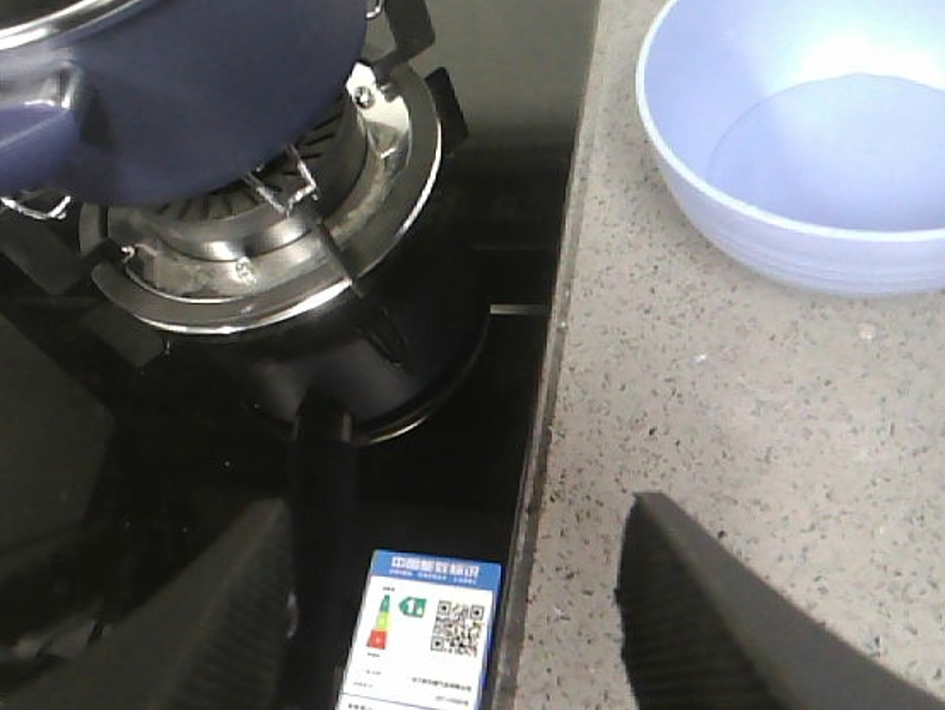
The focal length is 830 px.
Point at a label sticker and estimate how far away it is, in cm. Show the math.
Position in the image: (416, 668)
Opposite edges: (350, 650), (484, 672)
Span in pixels = sqrt((484 - 350)^2 + (672 - 650)^2) = 136 px
Real span: about 4.5 cm
Depth = focal length * real span / span in pixels = 830 * 4.5 / 136 = 27.5 cm
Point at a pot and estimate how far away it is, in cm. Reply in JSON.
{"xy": [127, 72], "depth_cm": 26.7}
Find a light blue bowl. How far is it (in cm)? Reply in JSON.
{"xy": [822, 77], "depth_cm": 33.7}
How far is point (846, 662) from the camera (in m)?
0.075
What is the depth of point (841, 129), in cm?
33.1
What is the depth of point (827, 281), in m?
0.258
